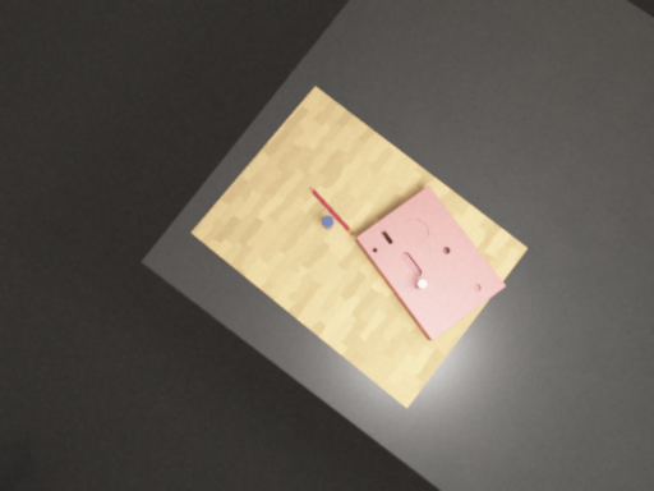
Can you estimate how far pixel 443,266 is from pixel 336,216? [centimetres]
18.8
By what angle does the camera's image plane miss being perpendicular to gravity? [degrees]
9
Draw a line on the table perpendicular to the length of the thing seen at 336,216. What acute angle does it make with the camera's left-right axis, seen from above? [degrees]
44
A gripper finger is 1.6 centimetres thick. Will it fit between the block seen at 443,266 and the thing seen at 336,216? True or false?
False
